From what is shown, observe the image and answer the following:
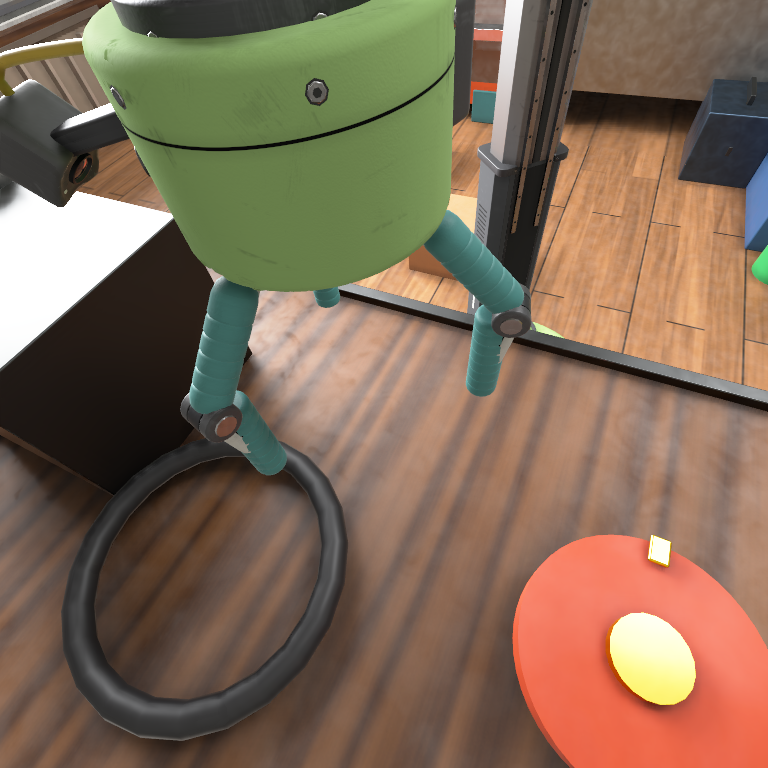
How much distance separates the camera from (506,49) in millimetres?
725

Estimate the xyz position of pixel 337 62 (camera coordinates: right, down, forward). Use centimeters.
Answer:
(-0.8, -5.6, 7.5)

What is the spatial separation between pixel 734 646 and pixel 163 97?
1.486 feet

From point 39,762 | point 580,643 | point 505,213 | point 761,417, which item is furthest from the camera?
point 505,213

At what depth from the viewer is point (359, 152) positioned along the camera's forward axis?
0.09 m

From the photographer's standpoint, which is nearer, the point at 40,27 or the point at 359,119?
the point at 359,119

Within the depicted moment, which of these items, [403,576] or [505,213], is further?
[505,213]

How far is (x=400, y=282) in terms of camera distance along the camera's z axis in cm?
196.6

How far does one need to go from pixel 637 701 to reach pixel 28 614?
1.882 ft

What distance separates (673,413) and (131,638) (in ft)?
2.12

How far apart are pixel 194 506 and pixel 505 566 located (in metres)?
0.35

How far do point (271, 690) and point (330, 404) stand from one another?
0.31 m

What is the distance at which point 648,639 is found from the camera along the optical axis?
0.32 m

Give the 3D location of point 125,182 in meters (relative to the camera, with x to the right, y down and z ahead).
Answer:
(-1.630, -1.270, 2.729)

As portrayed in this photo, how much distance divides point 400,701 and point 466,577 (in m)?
0.12

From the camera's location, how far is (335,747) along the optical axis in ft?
1.22

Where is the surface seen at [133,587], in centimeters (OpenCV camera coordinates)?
(-26.7, 21.7, 46.2)

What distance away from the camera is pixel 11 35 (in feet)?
8.12

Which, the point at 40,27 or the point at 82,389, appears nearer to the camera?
the point at 82,389

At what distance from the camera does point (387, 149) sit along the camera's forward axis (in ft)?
0.30

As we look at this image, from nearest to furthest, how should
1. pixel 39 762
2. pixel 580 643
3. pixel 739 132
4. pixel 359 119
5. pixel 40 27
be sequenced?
pixel 359 119
pixel 580 643
pixel 39 762
pixel 739 132
pixel 40 27

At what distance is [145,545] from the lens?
48.7 centimetres

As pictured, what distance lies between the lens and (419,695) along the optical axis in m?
0.39
